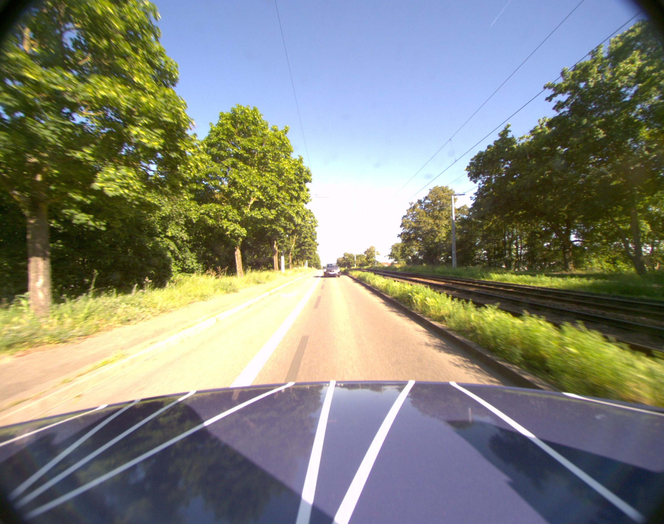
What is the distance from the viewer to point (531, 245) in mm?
33236

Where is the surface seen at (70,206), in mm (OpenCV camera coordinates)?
(-7768, -1705, 6893)

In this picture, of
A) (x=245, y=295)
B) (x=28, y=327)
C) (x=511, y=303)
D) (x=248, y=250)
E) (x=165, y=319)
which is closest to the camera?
(x=28, y=327)

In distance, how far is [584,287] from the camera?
9.67 m

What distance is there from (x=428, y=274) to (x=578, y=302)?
50.4 ft

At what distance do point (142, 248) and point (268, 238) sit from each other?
2079cm

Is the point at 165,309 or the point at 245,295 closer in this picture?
the point at 165,309

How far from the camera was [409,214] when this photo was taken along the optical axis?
1542 inches

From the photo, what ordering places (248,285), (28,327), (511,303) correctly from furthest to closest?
(248,285) > (511,303) > (28,327)

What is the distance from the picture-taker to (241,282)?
15.9m

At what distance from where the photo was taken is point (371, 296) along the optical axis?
11124mm

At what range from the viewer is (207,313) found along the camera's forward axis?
311 inches

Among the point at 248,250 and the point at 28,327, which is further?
the point at 248,250

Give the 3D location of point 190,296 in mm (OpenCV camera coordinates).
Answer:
(-5871, 1332, 9584)

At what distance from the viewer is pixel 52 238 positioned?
42.5ft

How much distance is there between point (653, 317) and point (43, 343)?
1418 cm

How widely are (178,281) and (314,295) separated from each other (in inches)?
340

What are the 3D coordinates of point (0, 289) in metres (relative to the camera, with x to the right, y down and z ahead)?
(-10.42, 0.77, 7.30)

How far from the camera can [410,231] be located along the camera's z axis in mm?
40113

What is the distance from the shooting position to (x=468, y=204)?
36521 mm

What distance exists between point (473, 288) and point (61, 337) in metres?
15.3

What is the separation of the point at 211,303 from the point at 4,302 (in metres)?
5.78

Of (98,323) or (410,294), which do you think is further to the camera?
(410,294)
